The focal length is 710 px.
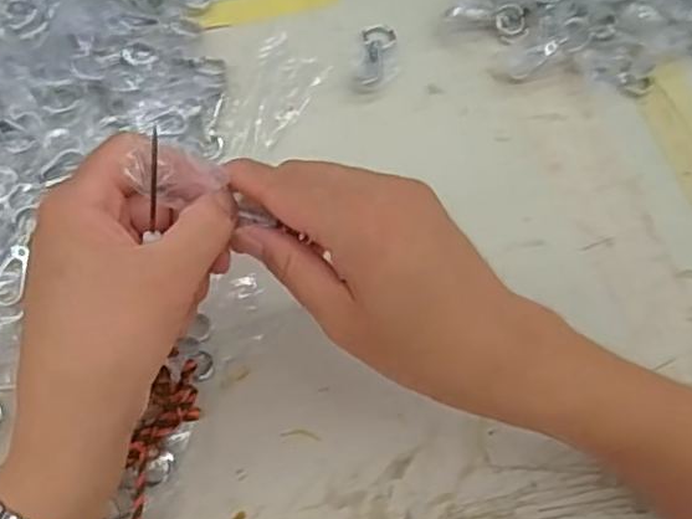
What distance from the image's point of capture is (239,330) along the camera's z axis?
403 mm

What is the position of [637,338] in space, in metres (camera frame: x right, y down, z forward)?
(0.170, 0.046, 0.423)

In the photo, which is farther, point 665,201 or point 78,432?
point 665,201

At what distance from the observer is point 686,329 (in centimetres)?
43.2

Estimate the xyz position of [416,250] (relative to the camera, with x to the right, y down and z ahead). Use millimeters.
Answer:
(29, -4, 296)

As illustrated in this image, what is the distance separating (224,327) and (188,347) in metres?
0.023

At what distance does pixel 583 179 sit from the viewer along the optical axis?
0.473 metres

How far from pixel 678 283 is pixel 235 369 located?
0.277 metres

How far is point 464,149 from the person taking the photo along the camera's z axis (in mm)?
470

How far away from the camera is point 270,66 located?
48.0 cm

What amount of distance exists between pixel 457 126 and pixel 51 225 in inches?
11.02

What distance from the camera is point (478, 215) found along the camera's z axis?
451mm

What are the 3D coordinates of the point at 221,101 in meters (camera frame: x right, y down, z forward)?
(-0.083, -0.104, 0.465)

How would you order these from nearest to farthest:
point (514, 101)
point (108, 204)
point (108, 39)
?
point (108, 204), point (108, 39), point (514, 101)

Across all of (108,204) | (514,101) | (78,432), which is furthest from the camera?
(514,101)

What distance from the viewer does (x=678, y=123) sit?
0.496m

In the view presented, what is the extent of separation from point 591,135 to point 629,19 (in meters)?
0.088

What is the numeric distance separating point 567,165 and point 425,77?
112mm

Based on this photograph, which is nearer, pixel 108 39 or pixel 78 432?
pixel 78 432

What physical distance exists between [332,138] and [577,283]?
17.9 centimetres

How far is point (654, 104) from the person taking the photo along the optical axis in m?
0.502

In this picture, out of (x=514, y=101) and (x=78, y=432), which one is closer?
(x=78, y=432)

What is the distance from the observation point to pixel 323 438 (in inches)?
15.13
